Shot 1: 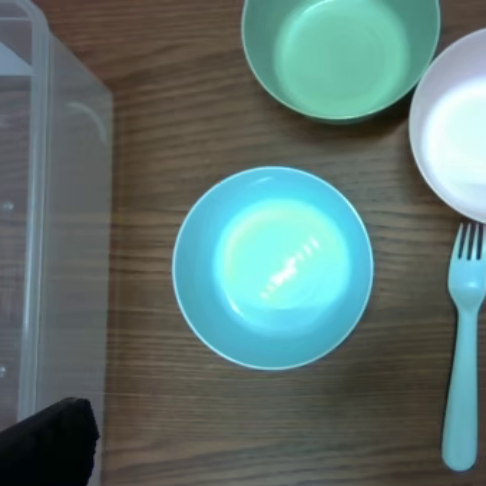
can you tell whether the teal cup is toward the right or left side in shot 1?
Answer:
right
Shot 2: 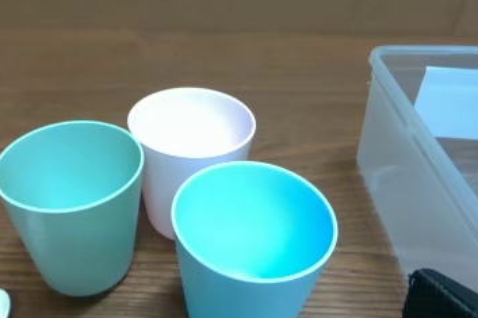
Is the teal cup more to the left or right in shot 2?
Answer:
left
